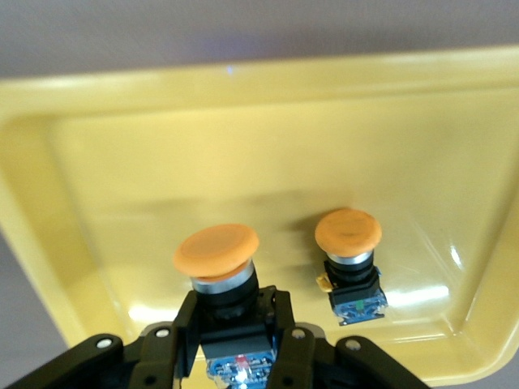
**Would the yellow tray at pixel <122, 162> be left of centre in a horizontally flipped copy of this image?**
No

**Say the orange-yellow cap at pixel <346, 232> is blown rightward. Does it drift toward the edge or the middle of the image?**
The edge

